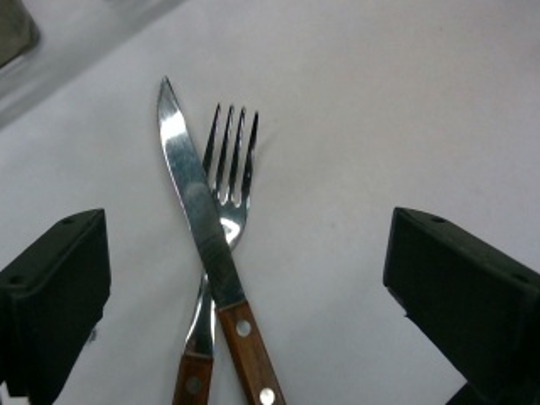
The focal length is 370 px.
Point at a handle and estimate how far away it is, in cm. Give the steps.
Position in the image: (242, 334)
Edges: (235, 363), (265, 352)
Span in the image = sqrt((265 - 235)^2 + (363 - 352)^2) = 32 px
Real span ≈ 1.3 cm
Distance = focal length * real span / span in the image = 370 * 1.3 / 32 = 15.0 cm
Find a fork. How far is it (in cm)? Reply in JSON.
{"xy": [230, 199], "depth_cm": 16.7}
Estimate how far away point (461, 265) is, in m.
0.07
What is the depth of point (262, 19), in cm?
18.7
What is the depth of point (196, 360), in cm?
14.6
